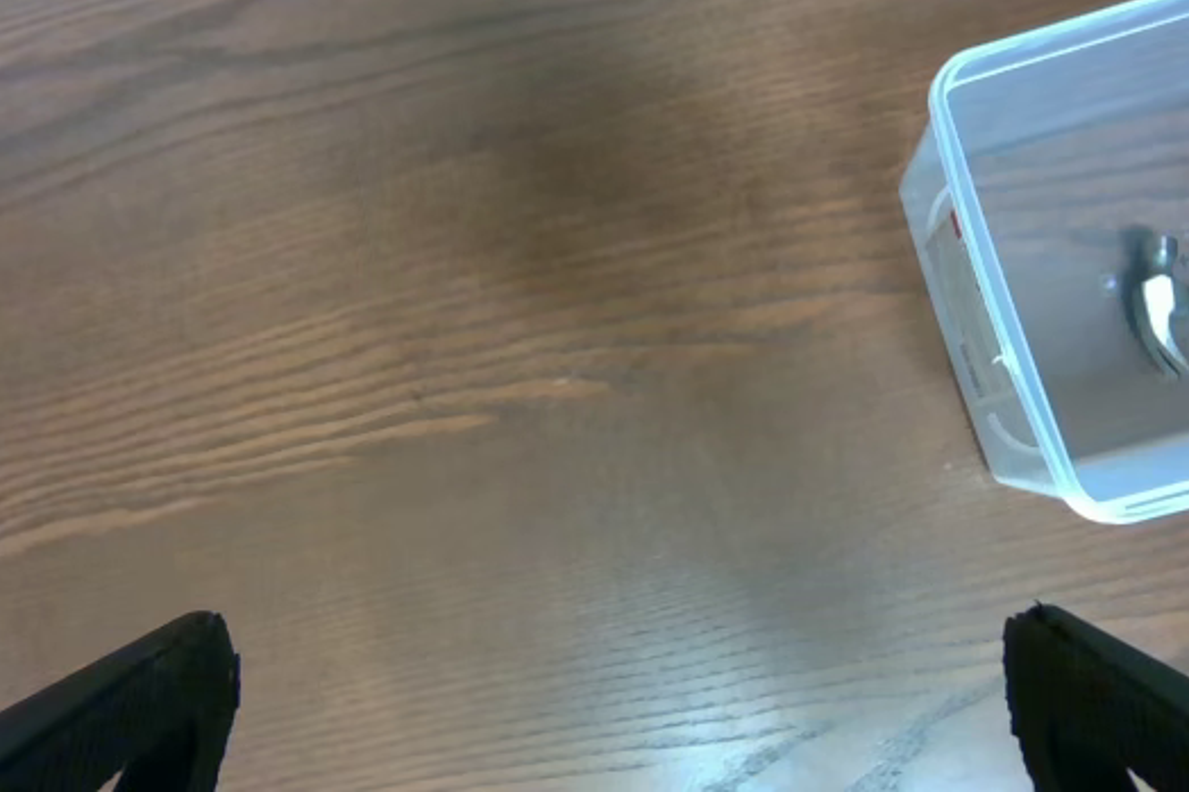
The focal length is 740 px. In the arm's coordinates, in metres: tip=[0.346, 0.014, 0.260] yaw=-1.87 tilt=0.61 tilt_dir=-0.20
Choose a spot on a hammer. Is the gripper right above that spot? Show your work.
Hammer: at (1160, 300)
Going straight down, the gripper lands at: (680, 536)
Gap right in the picture ≈ 0.234 m
Gap up in the picture ≈ 0.116 m
Picture right, in the arm's axes = (cos(yaw), sin(yaw)) = (cos(-1.87), sin(-1.87)) = (-0.295, -0.956)
Picture up, in the arm's axes = (-sin(yaw), cos(yaw)) = (0.956, -0.295)
Move = gap right × picture right + gap up × picture up = 0.234 × (-0.295, -0.956) + 0.116 × (0.956, -0.295) = (0.042, -0.258) m
Goal = tip + move = (0.346, 0.014) + (0.042, -0.258) = (0.388, -0.244) m
Distance to move = √(0.042² + (-0.258)²) = 0.261 m
Lined up (within 0.02 m)? 0.261 ≥ 0.02, so no
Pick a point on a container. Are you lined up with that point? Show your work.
Container: at (1167, 114)
Going straight down, the gripper lands at: (680, 536)
Gap right in the picture ≈ 0.247 m
Gap up in the picture ≈ 0.213 m
Picture right, in the arm's axes = (cos(yaw), sin(yaw)) = (cos(-1.87), sin(-1.87)) = (-0.295, -0.956)
Picture up, in the arm's axes = (-sin(yaw), cos(yaw)) = (0.956, -0.295)
Move = gap right × picture right + gap up × picture up = 0.247 × (-0.295, -0.956) + 0.213 × (0.956, -0.295) = (0.131, -0.299) m
Goal = tip + move = (0.346, 0.014) + (0.131, -0.299) = (0.477, -0.285) m
Distance to move = √(0.131² + (-0.299)²) = 0.326 m
Lined up (within 0.02 m)? 0.326 ≥ 0.02, so no
